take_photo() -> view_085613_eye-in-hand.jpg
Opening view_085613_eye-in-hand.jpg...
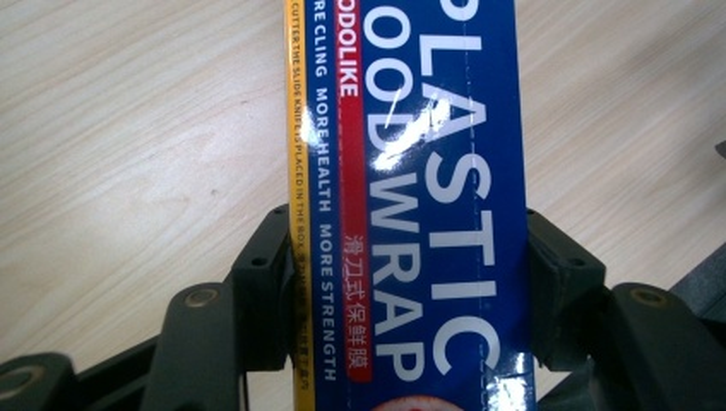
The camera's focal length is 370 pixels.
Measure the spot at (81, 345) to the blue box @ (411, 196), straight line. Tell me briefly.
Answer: Just about 8.0 inches.
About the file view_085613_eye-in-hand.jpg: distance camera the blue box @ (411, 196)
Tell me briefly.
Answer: Close to 3.2 inches.
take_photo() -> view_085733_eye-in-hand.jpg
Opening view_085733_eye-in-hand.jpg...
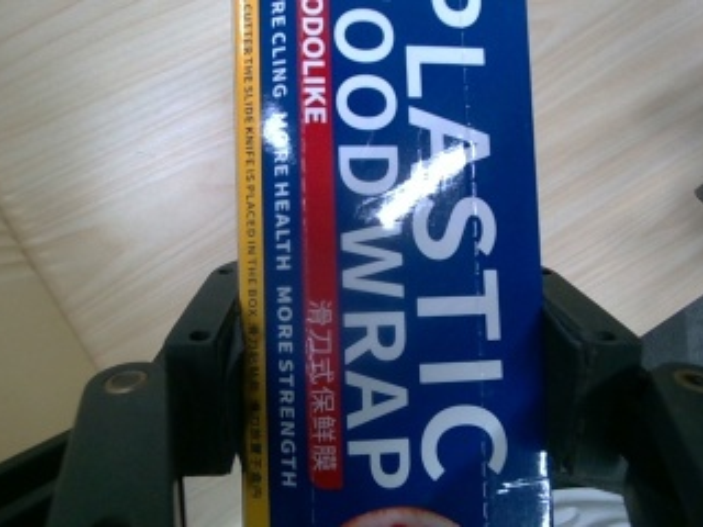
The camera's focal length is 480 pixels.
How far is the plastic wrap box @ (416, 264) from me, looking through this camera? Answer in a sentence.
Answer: It's 3.3 inches away.
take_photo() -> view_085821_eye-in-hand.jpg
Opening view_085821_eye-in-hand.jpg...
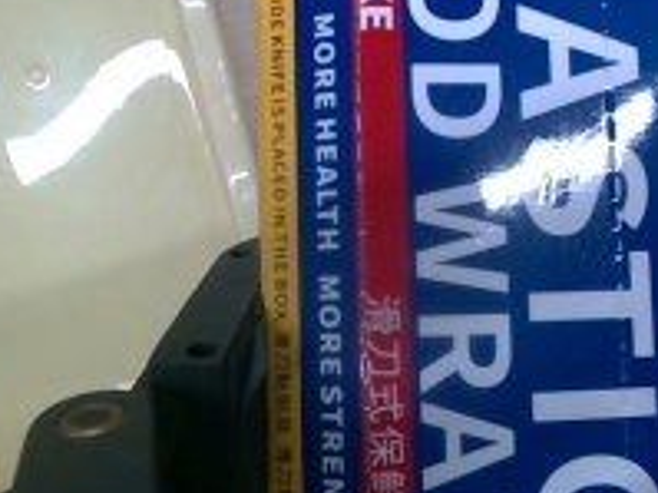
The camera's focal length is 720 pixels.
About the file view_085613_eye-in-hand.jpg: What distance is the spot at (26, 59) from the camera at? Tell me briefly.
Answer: Somewhere near 7.0 inches.
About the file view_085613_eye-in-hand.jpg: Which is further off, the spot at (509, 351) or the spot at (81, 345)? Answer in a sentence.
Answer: My answer is the spot at (81, 345).
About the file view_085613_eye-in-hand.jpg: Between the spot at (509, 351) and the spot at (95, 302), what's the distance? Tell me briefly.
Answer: Close to 8.0 inches.
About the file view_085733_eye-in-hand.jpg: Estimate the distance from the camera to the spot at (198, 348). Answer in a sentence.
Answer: It's roughly 2.7 inches from the lens.
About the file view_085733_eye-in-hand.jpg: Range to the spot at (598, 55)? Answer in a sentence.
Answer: I'd estimate 13.4 inches.
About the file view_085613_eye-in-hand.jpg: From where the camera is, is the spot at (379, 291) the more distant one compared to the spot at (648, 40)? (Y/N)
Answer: N
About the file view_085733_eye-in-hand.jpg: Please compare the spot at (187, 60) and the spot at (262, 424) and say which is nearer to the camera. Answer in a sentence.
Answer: The spot at (262, 424) is nearer.
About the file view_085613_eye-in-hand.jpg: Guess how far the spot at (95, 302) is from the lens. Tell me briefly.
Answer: 7.5 inches or so.
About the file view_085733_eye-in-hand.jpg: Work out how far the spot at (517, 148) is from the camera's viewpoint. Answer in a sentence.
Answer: I'd say 3.4 inches.
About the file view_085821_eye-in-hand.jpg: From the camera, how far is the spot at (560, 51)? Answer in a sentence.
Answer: The depth is 3.2 inches.
